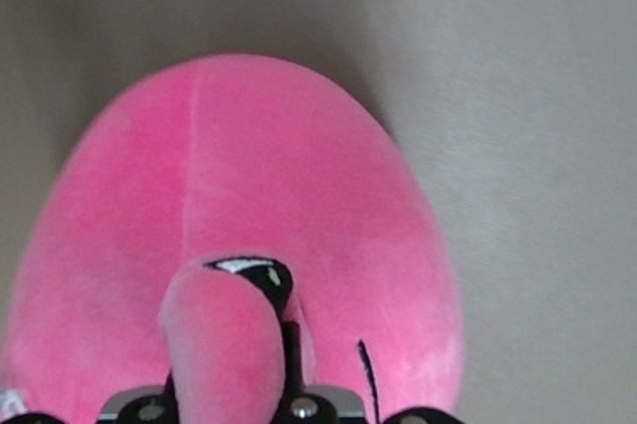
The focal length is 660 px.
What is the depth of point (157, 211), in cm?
18.2
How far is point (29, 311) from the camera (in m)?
0.18
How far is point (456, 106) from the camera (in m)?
0.28
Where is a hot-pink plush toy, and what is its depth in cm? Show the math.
Position in the image: (231, 156)
Edge pixels: (41, 215), (461, 373)
Size in pixels = √((461 − 41)² + (373 − 215)²) = 449 px
True size ≈ 13.4 cm
Depth = focal length × true size ÷ size in pixels = 660 × 13.4 ÷ 449 = 19.7 cm
